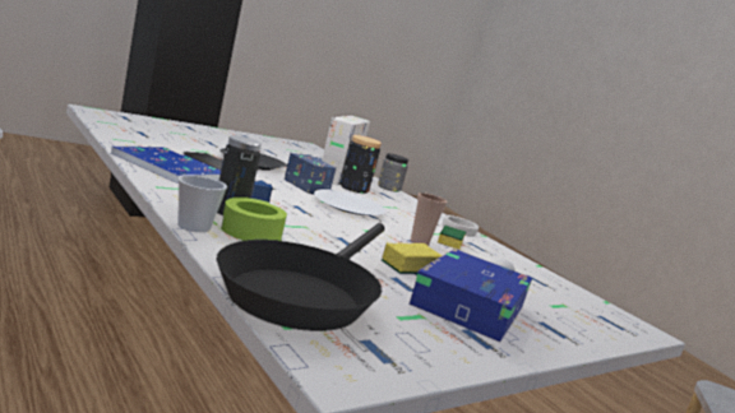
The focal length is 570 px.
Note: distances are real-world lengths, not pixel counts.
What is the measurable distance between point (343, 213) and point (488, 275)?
0.487 metres

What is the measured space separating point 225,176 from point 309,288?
0.340 m

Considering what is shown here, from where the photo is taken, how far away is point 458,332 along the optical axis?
0.873m

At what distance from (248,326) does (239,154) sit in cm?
44.3

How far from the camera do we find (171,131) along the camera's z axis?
5.836 ft

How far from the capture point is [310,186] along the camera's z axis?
146.2 centimetres

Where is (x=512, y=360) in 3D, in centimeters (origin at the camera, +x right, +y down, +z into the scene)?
(21.2, 22.5, 82.2)

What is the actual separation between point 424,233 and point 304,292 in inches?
18.33

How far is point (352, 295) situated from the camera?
2.924 feet

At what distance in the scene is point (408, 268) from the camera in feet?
3.489

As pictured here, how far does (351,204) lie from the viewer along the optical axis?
1465mm

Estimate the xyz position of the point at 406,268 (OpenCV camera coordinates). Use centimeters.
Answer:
(7.3, 11.5, 106.0)

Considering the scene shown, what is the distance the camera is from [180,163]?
1362 millimetres

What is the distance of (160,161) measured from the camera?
133.6 centimetres

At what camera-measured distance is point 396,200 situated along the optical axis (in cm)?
166.5

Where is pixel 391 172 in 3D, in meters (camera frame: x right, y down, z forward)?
(0.073, -0.102, 1.753)

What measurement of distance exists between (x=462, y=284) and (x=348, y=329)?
213 mm

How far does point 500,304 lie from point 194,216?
1.732 feet
